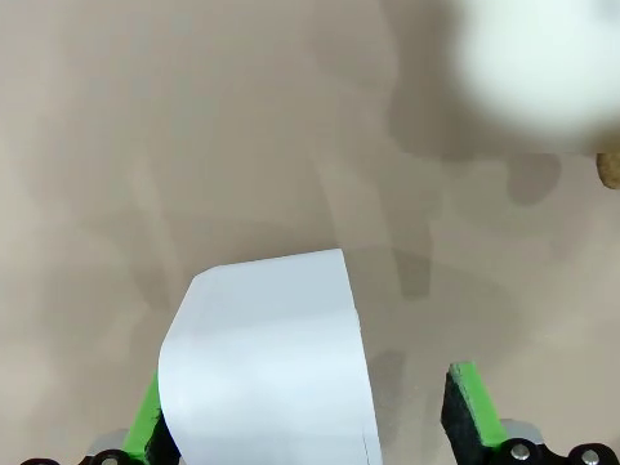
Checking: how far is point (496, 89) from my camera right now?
0.14 metres
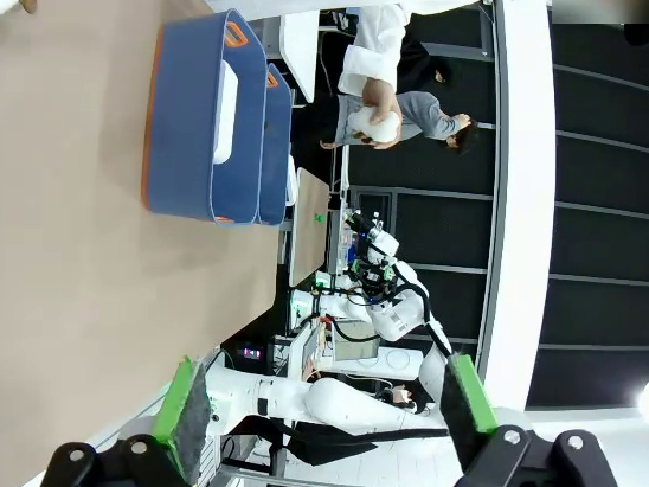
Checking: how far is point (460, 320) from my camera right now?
4.43 metres
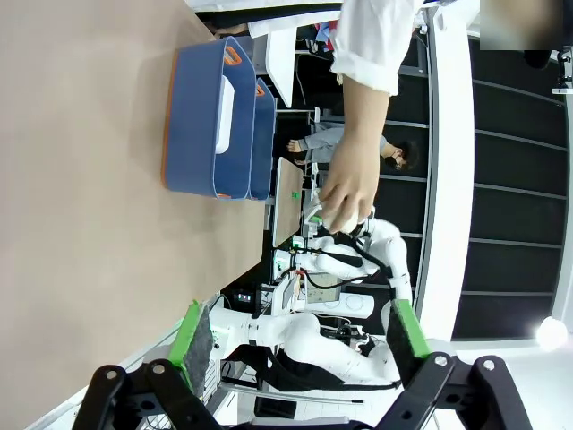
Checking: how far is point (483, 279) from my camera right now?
3.94 metres
